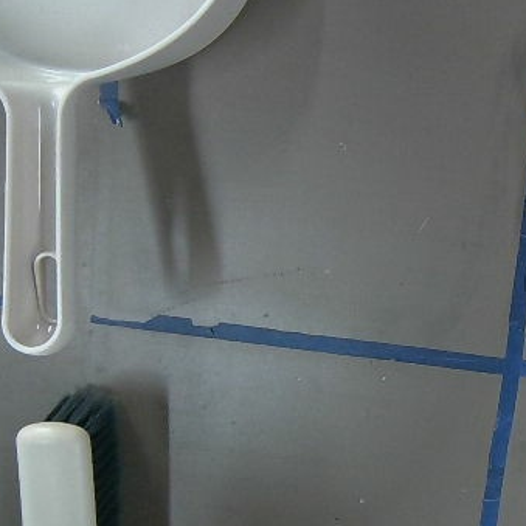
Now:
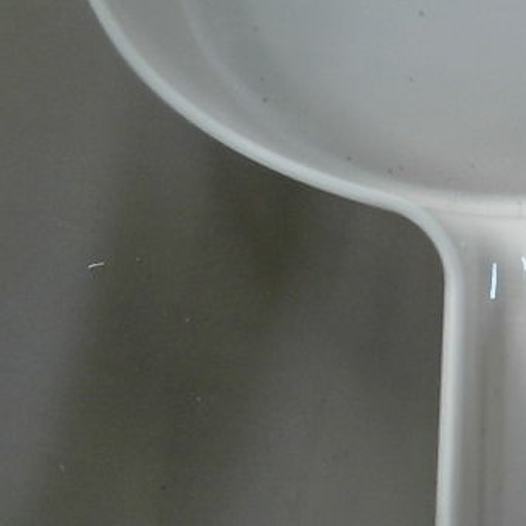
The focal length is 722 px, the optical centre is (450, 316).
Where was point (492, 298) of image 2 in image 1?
[25, 121]
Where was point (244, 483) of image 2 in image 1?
out of view
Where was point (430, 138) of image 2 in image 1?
[56, 42]
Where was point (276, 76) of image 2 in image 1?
out of view
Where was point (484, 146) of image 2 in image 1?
[84, 44]
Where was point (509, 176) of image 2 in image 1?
[98, 59]
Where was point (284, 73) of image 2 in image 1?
out of view
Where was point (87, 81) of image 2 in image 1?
out of view
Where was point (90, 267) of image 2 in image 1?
out of view
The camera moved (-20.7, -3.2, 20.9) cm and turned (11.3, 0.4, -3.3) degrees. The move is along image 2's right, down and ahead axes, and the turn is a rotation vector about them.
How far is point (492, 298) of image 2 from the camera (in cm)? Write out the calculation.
Same point in image 1: (25, 121)
Lens distortion: small
Corrected for the turn = (25, 121) rotated by (-11.3, -0.4, 3.3) degrees = (41, 244)
Parallax in x = 41 - 492 = -451 px
Pixels from centre = 41 - 450 = -409 px
Depth = (focal length × move right - pixels from centre × move ahead) / parallax = (722 × (-20.7) - (-409) × 20.9) / (-451) = (-14945.4 - (-8548.1)) / (-451) = -6397.3 / (-451) = 14.2 cm
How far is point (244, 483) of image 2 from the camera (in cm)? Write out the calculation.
Same point in image 1: out of view, so can't triangulate
Depth ≈ 21.0 cm
